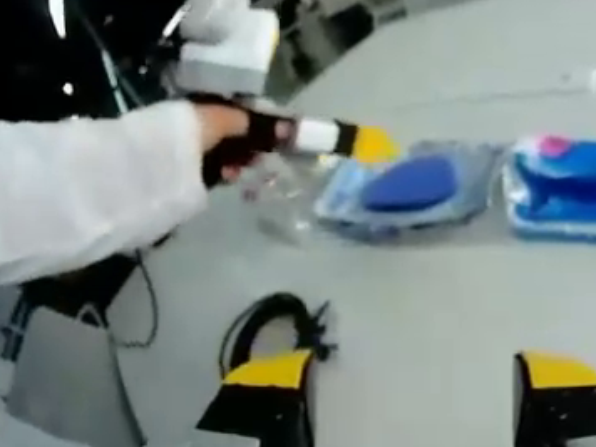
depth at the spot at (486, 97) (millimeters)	375
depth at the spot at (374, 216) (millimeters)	337
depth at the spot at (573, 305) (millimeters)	162
